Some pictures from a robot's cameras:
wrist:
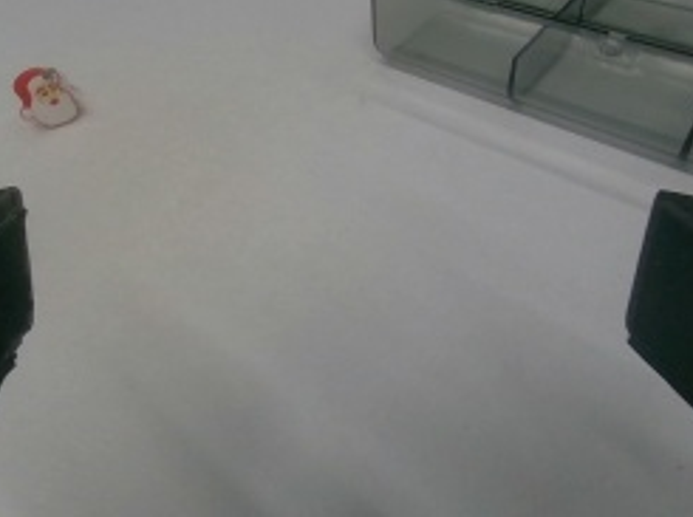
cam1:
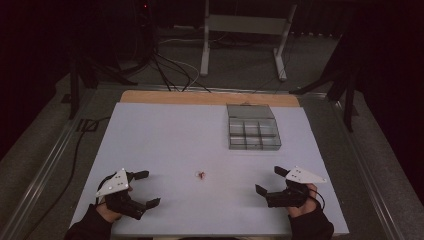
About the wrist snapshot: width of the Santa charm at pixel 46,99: 2.1 cm
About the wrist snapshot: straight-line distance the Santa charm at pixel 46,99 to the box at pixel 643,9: 25.6 cm
